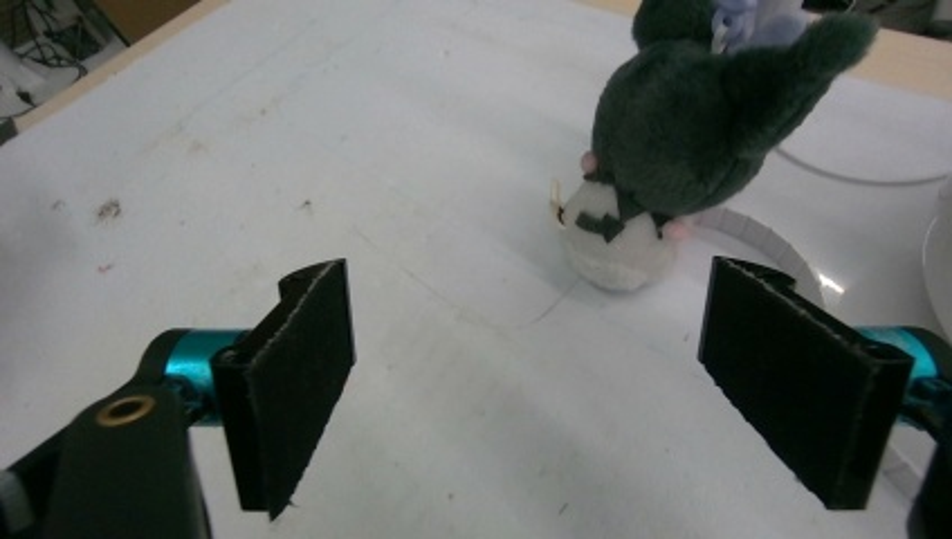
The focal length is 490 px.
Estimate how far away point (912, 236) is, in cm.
20.4
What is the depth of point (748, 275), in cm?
8.9
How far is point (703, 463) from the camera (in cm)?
18.4
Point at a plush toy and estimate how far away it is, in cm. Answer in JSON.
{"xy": [735, 66], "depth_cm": 15.0}
